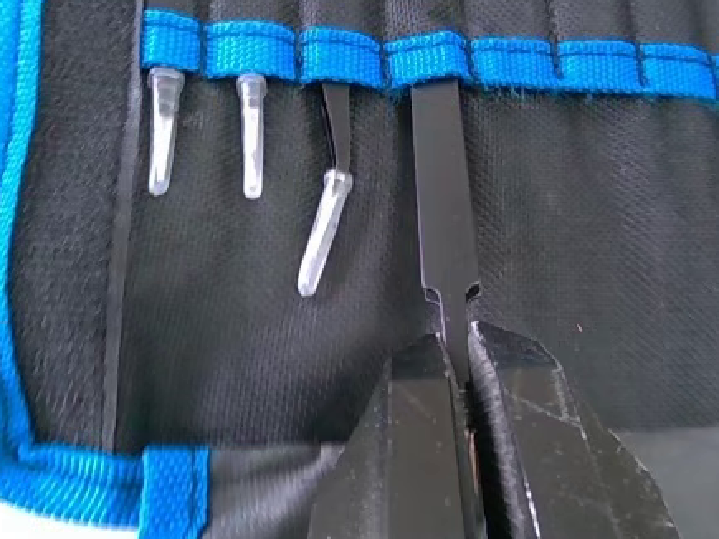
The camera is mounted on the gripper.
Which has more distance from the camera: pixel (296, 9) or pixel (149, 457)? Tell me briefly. The farther one is pixel (296, 9).
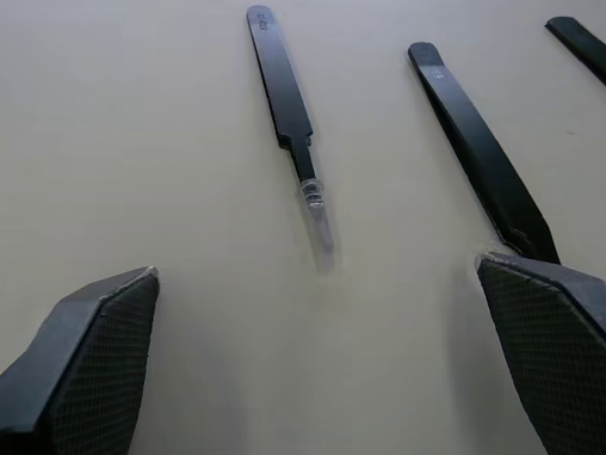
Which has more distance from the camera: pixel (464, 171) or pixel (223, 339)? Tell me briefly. The farther one is pixel (464, 171).
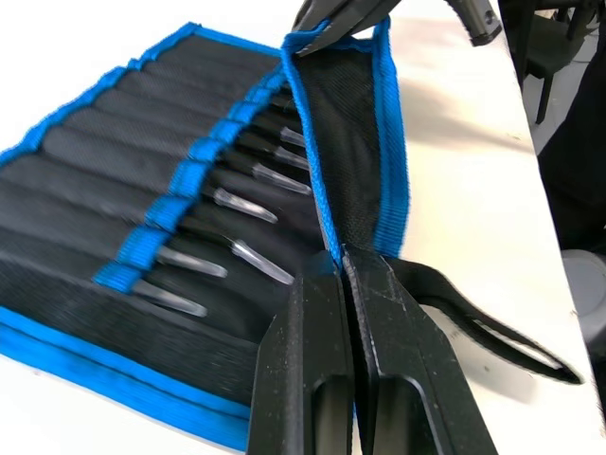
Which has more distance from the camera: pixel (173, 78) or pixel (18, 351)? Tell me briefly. The farther one is pixel (173, 78).
